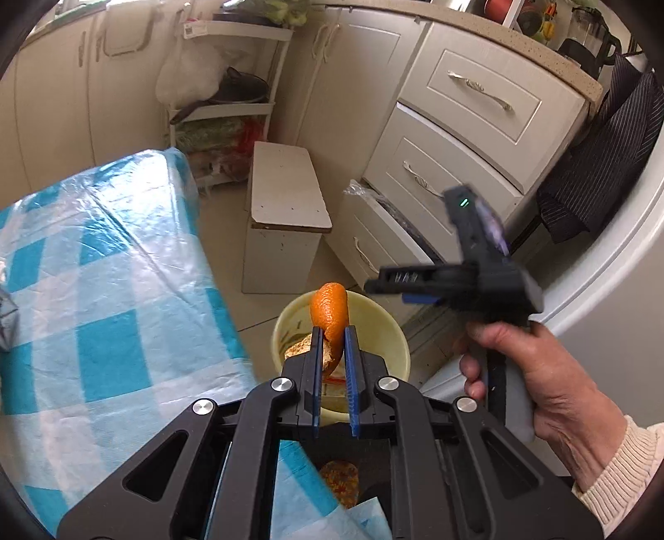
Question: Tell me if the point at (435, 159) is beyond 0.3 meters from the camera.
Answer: yes

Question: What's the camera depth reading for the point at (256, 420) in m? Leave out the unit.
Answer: 0.057

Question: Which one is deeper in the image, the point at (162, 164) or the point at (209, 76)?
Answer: point at (209, 76)

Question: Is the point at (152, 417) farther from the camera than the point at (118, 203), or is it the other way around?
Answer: point at (118, 203)

